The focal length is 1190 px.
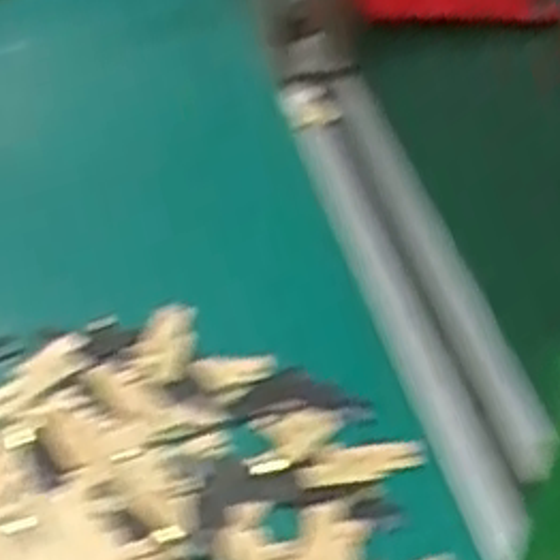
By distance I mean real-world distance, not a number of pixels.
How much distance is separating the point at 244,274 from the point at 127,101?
0.940ft

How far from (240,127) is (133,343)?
465mm

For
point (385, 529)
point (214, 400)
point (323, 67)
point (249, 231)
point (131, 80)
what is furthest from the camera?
point (249, 231)

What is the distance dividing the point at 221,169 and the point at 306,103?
14.93 inches

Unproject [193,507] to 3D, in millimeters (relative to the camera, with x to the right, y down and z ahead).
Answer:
(-29, 76, 401)

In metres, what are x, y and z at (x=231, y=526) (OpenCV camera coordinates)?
(-0.016, 0.082, 0.397)

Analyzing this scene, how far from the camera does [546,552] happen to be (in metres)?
0.37

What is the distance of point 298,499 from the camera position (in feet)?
1.33

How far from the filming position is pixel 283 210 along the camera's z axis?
1.01 m

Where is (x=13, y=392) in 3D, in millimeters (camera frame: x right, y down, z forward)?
(-95, 40, 435)

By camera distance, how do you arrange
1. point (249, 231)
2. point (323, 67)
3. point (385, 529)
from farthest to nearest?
point (249, 231)
point (323, 67)
point (385, 529)

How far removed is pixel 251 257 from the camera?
41.89 inches

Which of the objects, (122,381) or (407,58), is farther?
(407,58)

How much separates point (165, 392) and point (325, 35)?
22.5cm

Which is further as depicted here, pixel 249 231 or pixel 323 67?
pixel 249 231

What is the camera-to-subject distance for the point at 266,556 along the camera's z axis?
388mm

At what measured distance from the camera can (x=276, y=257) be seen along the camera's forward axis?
1.07 meters

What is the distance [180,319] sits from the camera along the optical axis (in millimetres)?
461

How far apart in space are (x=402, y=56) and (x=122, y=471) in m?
0.29

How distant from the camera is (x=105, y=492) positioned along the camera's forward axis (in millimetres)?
400

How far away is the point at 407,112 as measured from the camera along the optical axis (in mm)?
581

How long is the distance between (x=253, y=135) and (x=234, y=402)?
1.629 ft

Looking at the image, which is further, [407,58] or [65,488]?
[407,58]
